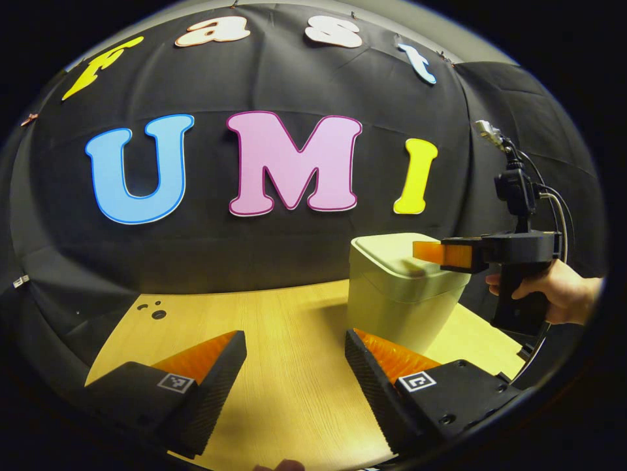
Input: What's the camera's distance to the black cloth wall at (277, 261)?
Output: 596 millimeters.
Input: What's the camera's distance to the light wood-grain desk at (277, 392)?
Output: 296 millimeters.
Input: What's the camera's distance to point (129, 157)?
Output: 324 millimeters.
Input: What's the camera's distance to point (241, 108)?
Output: 382 millimeters.
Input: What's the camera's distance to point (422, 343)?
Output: 355 millimeters.
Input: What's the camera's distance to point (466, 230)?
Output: 731 millimeters.
